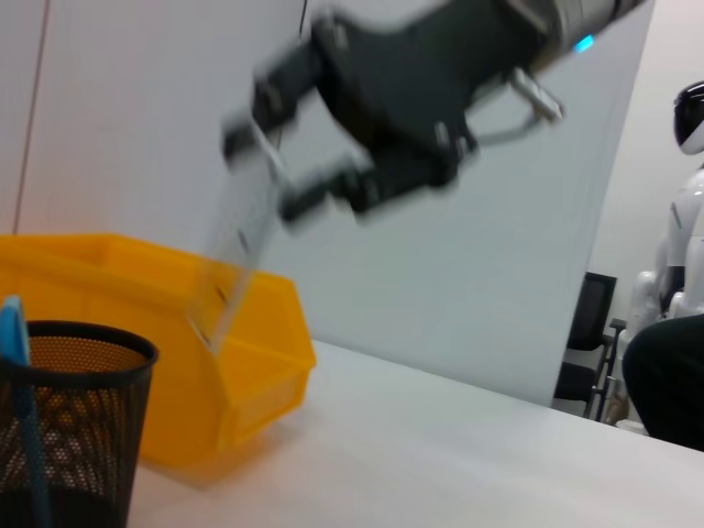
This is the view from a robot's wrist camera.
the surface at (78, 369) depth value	37 cm
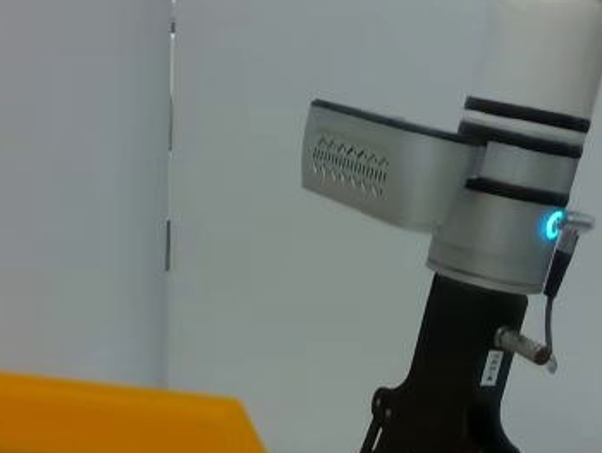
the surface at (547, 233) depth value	46 cm
